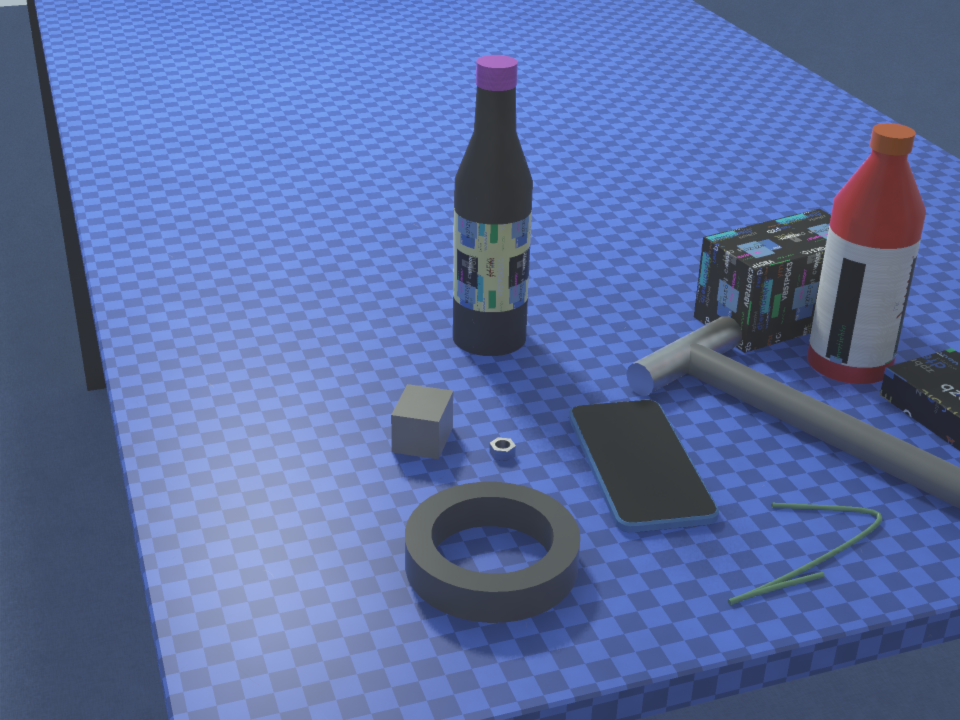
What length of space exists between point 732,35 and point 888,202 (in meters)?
0.907

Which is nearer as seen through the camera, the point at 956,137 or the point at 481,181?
the point at 481,181

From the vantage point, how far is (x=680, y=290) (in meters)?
1.153

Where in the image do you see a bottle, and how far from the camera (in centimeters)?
(492, 221), 98.9 centimeters

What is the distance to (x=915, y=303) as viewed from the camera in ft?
3.744

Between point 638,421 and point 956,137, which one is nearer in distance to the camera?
point 638,421

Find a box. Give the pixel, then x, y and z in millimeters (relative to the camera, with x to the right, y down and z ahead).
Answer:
(764, 277), at (222, -65, 1031)

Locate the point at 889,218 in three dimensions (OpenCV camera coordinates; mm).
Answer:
(297, -102, 955)

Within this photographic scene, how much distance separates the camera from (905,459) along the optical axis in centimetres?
90.1

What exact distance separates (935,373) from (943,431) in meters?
0.053

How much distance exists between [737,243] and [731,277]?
0.030 meters

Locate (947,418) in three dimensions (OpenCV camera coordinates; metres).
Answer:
(0.337, 0.042, 0.951)

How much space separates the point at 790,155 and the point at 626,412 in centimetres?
57.6

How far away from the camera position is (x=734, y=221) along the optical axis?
1.279 meters

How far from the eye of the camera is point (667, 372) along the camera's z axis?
999 mm

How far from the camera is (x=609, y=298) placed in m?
1.138

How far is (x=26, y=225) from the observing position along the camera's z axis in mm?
3291

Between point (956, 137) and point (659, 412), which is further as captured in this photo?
point (956, 137)

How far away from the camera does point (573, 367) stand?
1.038 m
